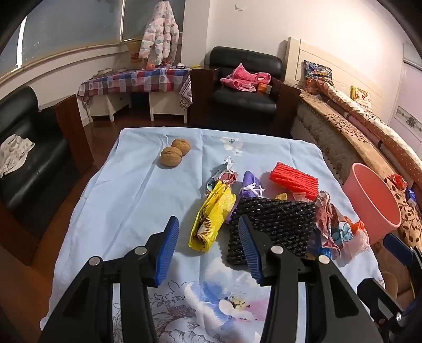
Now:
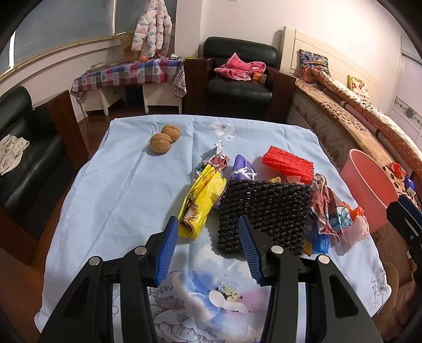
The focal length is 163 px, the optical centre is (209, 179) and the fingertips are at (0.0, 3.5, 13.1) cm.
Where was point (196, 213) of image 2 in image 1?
[209, 228]
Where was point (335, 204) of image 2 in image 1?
[337, 220]
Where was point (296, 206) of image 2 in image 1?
[301, 223]
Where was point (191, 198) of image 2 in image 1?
[203, 213]
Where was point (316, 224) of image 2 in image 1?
[319, 238]
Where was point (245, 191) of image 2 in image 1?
[255, 208]
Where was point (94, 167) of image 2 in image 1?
[105, 177]
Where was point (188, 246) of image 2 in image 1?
[199, 258]
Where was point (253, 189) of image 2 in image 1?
[262, 206]
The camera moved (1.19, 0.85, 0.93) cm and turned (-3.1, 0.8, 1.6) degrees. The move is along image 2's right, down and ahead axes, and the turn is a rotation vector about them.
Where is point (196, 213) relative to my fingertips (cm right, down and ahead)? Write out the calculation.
Match in image 1: (209, 228)
Lens distortion: small
Without the rotation = (209, 228) rotated by (3.1, -0.8, -1.6) degrees = (208, 219)
Shift in x = 208 − 196 = 12 px
Pixels from centre = 208 − 209 = -1 px
Depth = (focal length × move right − pixels from centre × move ahead) ÷ shift = (163 × 1.19 − (-1) × 0.93) ÷ 12 = (193.97 − (-0.93)) ÷ 12 = 194.9 ÷ 12 = 16.2 cm
Right of the camera = (x − centre x) × depth ÷ focal length = (196 − 209) × 16.2 ÷ 163 = -1.3 cm
Down from the camera = (y − centre y) × depth ÷ focal length = (213 − 179) × 16.2 ÷ 163 = 3.4 cm
From the fingertips = (right, down, depth) − fingertips = (-1.3, 3.4, 16.2) − (0.0, 3.5, 13.1) = (-1.3, -0.1, 3.1) cm
Would closing now pinch that exact spot? no
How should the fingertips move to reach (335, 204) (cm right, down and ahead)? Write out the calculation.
Match in image 1: (337, 220)
Lens distortion: too large to triangulate
Estimated depth ≈ 14.6 cm
Right of the camera ≈ 14.6 cm
Down from the camera ≈ 3.0 cm
From the fingertips = (right, down, depth) − fingertips = (14.6, 3.0, 14.6) − (0.0, 3.5, 13.1) = (14.6, -0.5, 1.5) cm
Would closing now pinch that exact spot? no
